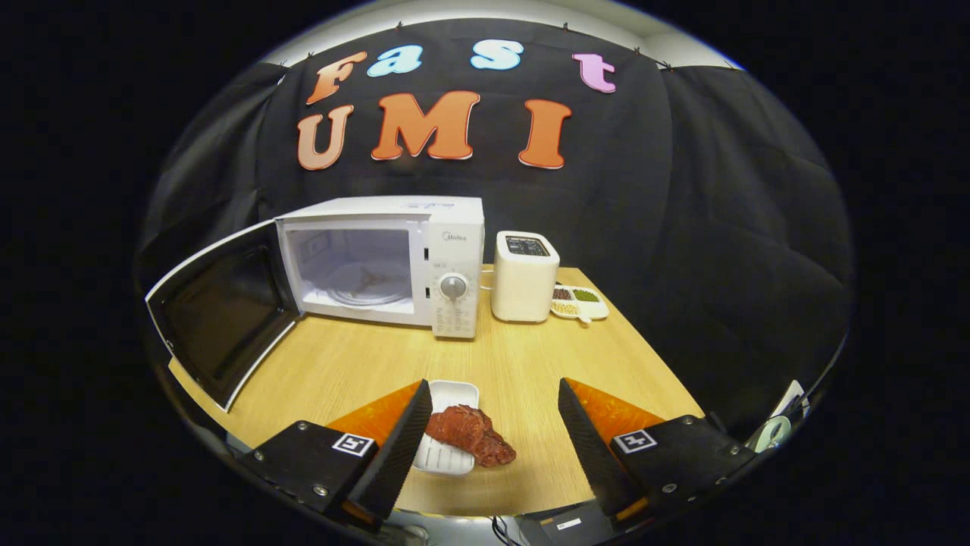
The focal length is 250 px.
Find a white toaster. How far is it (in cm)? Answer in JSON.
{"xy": [527, 256], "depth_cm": 44.5}
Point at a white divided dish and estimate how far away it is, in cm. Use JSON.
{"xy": [442, 459], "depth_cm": 21.1}
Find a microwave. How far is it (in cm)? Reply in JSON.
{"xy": [291, 277], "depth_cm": 39.1}
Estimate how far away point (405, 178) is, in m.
0.704
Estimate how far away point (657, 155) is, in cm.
64.4
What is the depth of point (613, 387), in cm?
33.4
